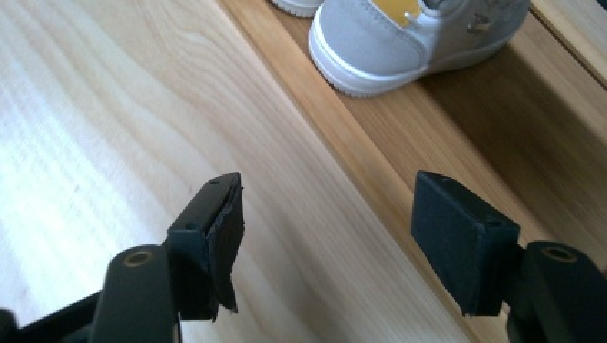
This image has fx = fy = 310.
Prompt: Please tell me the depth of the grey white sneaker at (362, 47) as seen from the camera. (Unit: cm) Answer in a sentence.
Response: From the viewpoint of this photo, the grey white sneaker at (362, 47) is 16 cm away.

